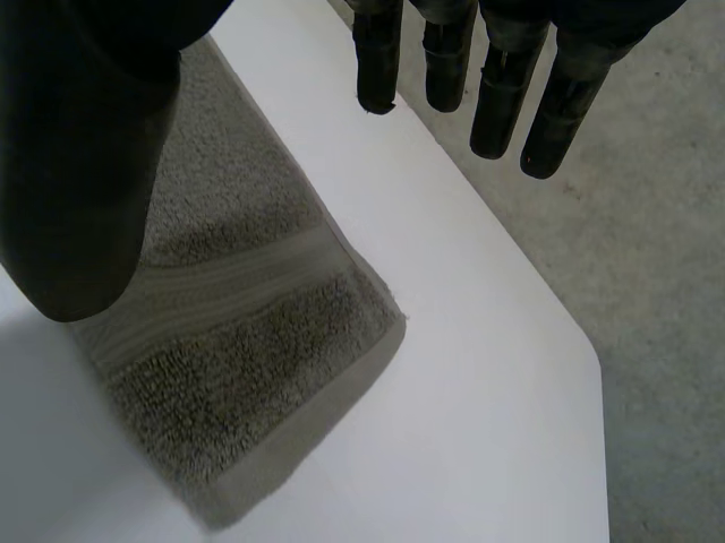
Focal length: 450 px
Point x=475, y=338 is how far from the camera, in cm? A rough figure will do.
40 centimeters
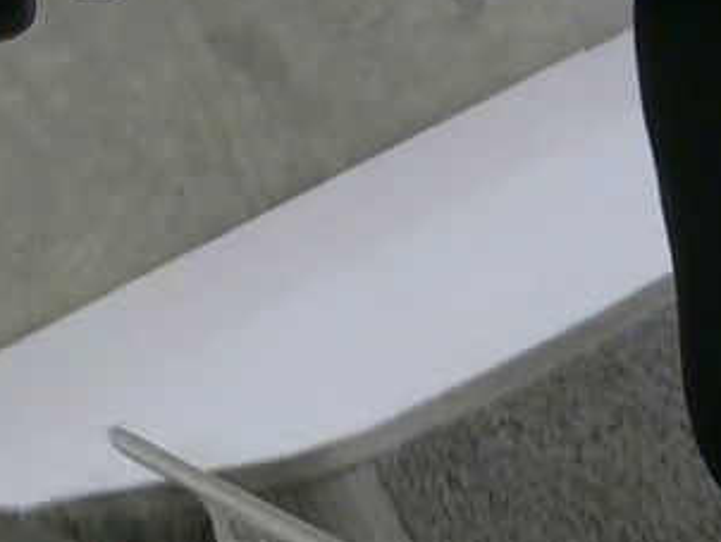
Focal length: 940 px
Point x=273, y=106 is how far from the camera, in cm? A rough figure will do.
63 centimeters
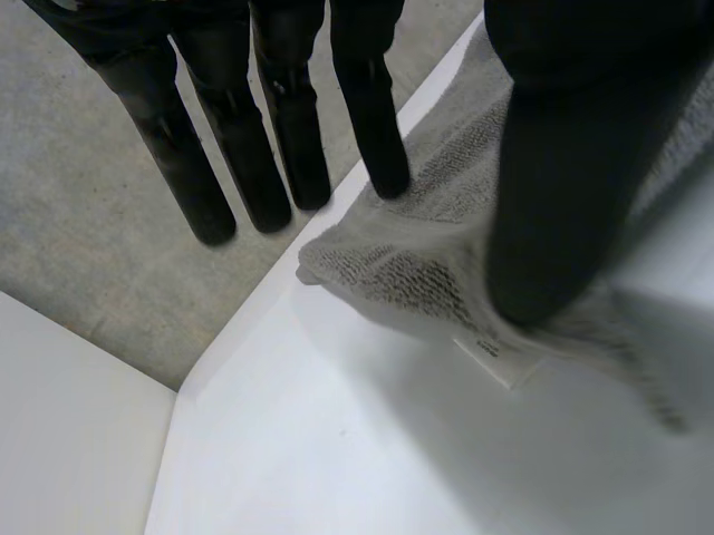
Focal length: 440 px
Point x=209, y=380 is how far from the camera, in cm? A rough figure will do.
51 centimeters
